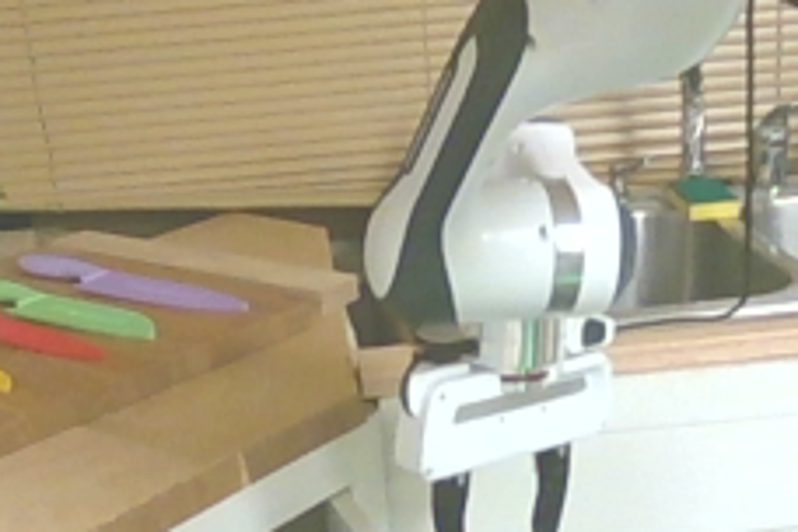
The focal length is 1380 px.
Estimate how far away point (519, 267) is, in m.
0.90
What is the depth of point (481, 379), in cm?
102.2
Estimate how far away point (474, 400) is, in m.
1.03
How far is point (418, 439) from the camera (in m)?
1.00
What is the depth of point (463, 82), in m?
0.80
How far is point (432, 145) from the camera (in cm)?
84.0
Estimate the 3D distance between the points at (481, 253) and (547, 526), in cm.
31.0
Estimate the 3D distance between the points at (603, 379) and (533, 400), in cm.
7.1
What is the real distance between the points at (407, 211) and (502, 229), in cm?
6.4
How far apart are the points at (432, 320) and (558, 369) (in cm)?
18.6
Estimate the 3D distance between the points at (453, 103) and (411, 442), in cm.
28.4
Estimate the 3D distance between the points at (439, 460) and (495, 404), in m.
0.07
